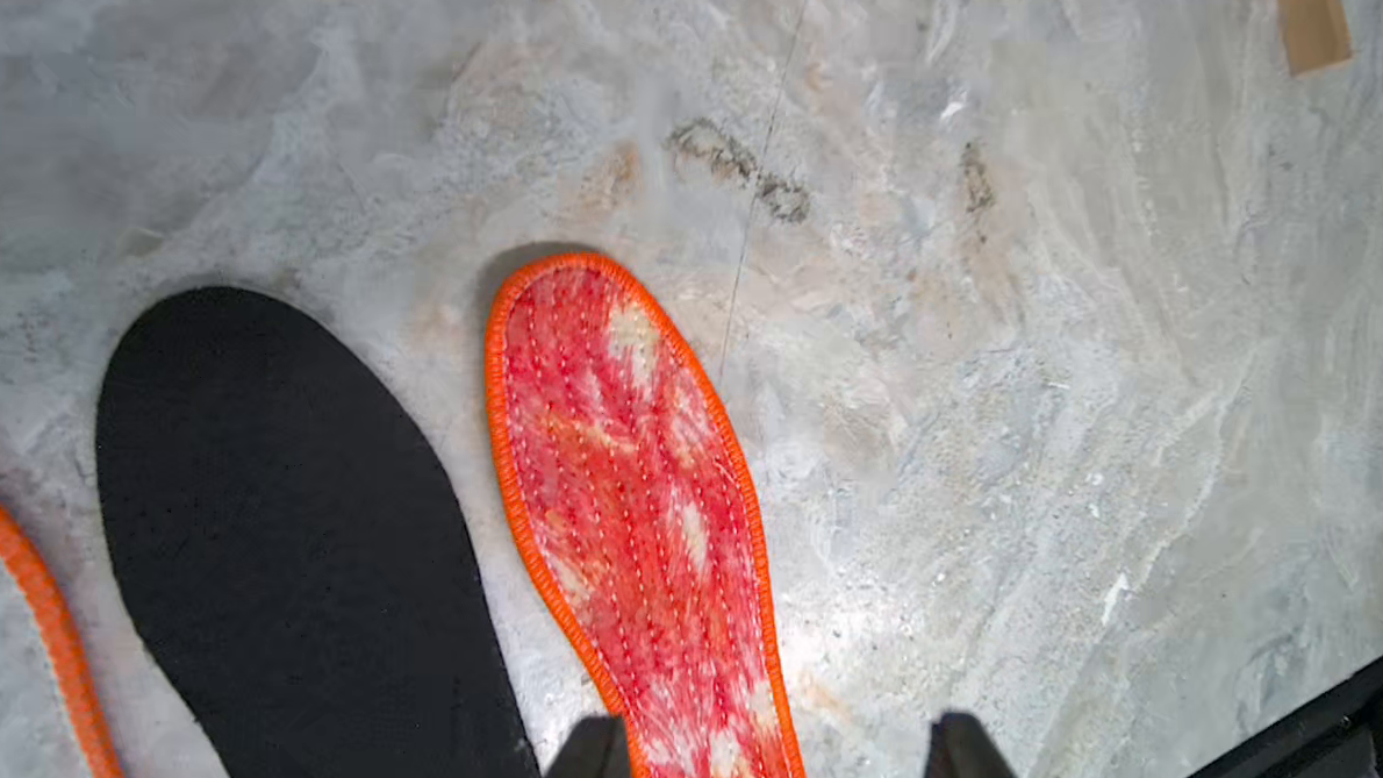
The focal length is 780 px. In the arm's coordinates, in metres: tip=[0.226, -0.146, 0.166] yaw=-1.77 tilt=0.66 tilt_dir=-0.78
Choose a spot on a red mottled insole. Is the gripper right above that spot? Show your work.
Red mottled insole: at (626, 489)
Going straight down, the gripper lands at: (573, 518)
Gap right in the image ≈ 0.016 m
Gap up in the image ≈ 0.007 m
Image right, in the arm's axes = (cos(yaw), sin(yaw)) = (cos(-1.77), sin(-1.77)) = (-0.198, -0.980)
Image up, in the arm's axes = (-sin(yaw), cos(yaw)) = (0.980, -0.198)
Move = gap right × image right + gap up × image up = 0.016 × (-0.198, -0.980) + 0.007 × (0.980, -0.198) = (0.004, -0.017) m
Target = tip + move = (0.226, -0.146) + (0.004, -0.017) = (0.230, -0.163) m
Length of the move = √(0.004² + (-0.017)²) = 0.017 m
Lined up (within 0.02 m)? 0.017 < 0.02, so yes
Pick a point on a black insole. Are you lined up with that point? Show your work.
Black insole: at (293, 562)
Going straight down, the gripper lands at: (573, 518)
Gap right in the image ≈ -0.075 m
Gap up in the image ≈ -0.006 m
Image right, in the arm's axes = (cos(yaw), sin(yaw)) = (cos(-1.77), sin(-1.77)) = (-0.198, -0.980)
Image up, in the arm's axes = (-sin(yaw), cos(yaw)) = (0.980, -0.198)
Move = gap right × image right + gap up × image up = -0.075 × (-0.198, -0.980) + (-0.006) × (0.980, -0.198) = (0.009, 0.075) m
Target = tip + move = (0.226, -0.146) + (0.009, 0.075) = (0.235, -0.071) m
Length of the move = √(0.009² + 0.075²) = 0.076 m
Lined up (within 0.02 m)? 0.076 ≥ 0.02, so no
